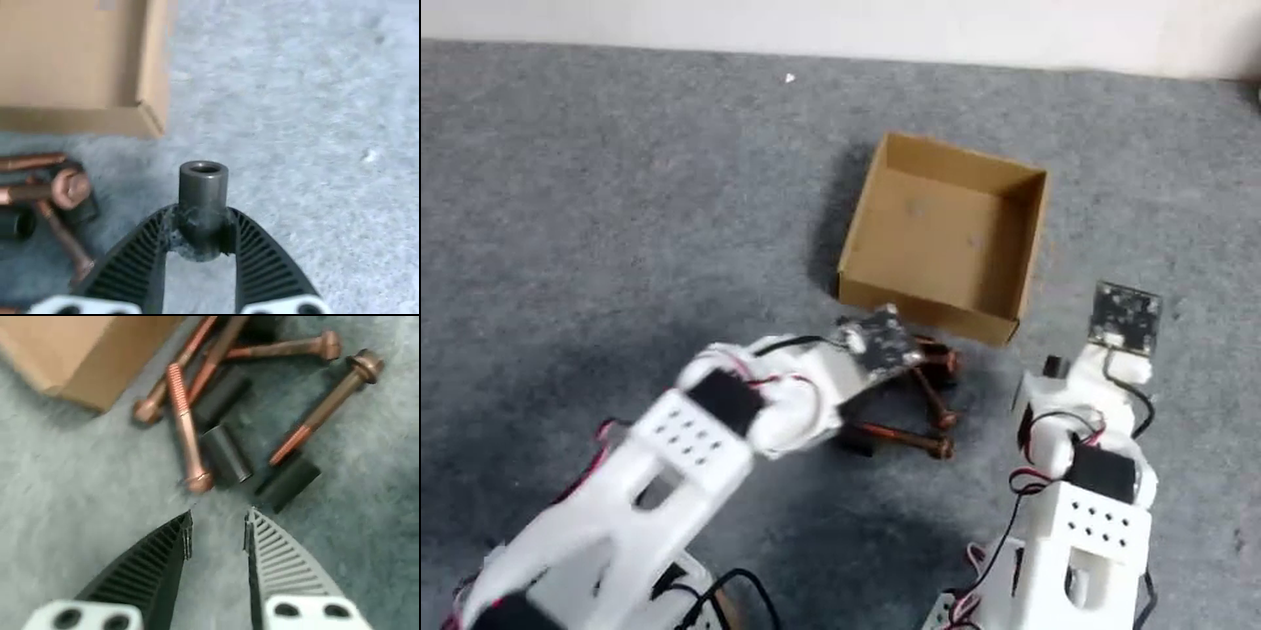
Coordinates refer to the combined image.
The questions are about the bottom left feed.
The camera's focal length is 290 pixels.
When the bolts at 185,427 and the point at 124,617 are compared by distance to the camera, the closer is the point at 124,617.
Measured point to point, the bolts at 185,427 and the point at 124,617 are 4.8 inches apart.
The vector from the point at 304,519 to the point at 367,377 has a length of 3.3 inches.
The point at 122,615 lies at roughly 2.8 inches from the camera.
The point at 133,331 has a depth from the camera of 6.4 inches.
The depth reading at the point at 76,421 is 8.3 inches.
